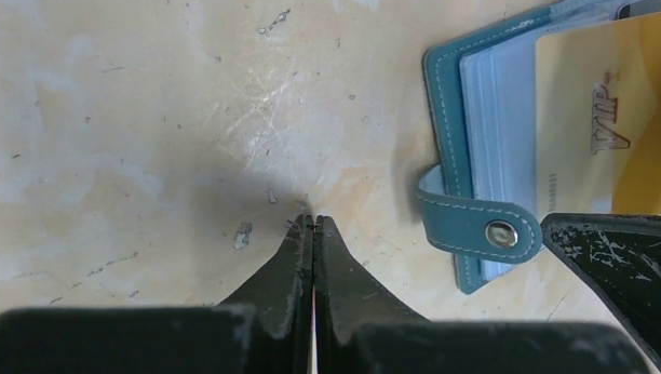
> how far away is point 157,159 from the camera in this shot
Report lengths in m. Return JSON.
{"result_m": 0.125}
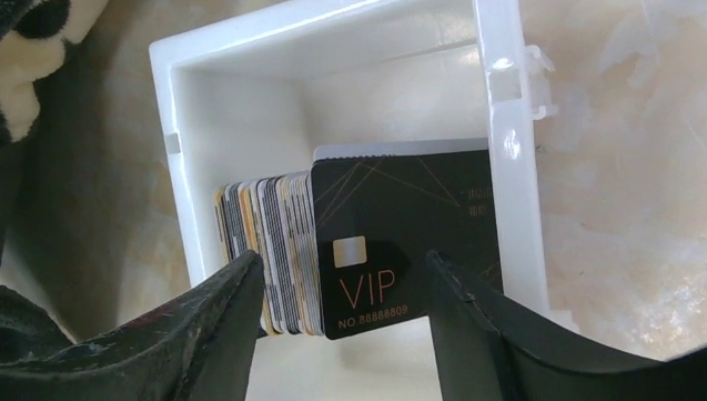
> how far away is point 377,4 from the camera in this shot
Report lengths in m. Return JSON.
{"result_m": 0.128}
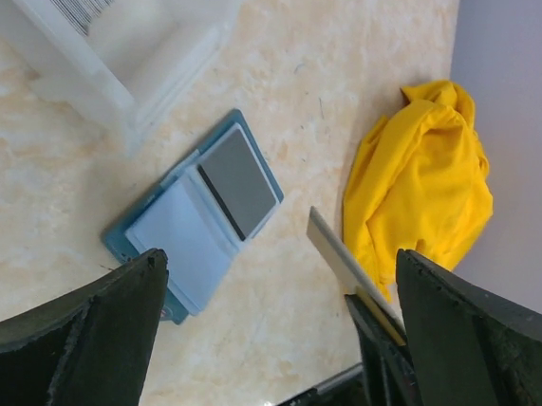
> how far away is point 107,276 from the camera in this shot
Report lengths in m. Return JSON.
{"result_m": 0.117}
